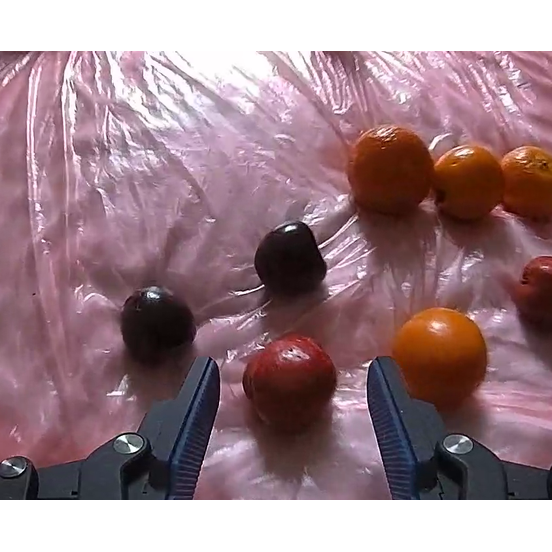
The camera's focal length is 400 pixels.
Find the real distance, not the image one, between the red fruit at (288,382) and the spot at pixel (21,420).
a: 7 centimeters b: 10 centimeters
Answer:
b
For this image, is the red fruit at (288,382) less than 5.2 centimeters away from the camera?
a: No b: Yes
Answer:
a
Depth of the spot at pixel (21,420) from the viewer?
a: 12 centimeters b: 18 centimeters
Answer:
a
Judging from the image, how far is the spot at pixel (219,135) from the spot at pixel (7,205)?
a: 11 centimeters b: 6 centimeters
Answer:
a
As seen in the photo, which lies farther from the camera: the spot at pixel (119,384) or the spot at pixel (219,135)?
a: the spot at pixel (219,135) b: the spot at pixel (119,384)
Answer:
a
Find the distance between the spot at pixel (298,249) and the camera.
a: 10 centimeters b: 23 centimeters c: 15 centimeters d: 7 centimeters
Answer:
c
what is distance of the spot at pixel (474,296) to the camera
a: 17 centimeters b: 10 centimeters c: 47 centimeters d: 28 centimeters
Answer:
a
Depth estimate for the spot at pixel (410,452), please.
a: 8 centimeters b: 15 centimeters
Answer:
a
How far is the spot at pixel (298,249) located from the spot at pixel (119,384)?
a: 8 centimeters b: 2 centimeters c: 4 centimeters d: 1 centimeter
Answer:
a
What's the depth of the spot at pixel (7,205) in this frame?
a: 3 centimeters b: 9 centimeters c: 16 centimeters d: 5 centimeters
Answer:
c
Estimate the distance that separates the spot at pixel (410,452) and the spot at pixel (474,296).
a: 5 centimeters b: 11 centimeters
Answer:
b
